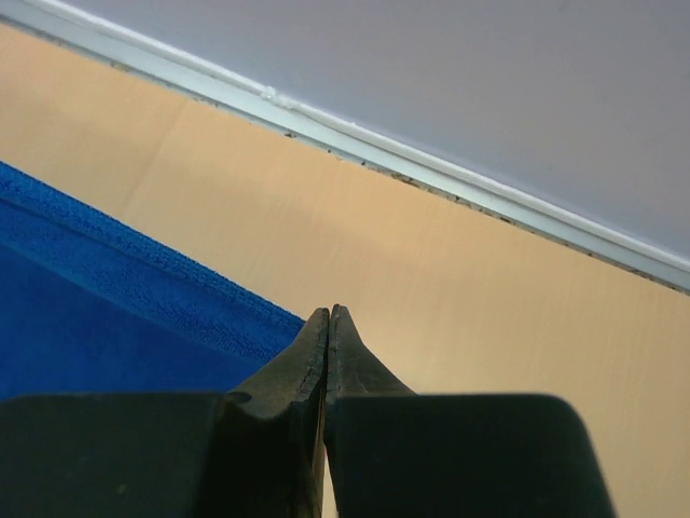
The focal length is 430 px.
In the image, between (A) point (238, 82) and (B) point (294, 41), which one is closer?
(B) point (294, 41)

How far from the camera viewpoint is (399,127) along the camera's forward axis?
38.3cm

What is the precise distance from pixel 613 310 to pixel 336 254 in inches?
10.33

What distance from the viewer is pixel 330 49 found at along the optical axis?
0.324 m

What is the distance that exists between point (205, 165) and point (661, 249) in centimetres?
44.1

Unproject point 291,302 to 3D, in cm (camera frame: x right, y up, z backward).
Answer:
(-4.5, -3.3, -34.6)

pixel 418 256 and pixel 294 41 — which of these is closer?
pixel 294 41

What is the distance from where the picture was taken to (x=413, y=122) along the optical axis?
0.371m

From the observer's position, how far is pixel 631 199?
1.206ft

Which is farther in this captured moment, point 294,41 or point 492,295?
point 492,295

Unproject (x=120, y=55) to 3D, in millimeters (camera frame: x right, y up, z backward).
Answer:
(-208, 189, -386)

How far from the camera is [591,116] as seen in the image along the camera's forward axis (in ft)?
0.985

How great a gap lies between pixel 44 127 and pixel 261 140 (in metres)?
0.181

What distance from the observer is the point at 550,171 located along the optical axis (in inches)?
14.50

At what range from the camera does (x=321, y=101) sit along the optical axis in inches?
15.24

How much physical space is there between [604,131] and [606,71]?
56 mm

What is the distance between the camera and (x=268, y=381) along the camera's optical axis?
0.274 ft
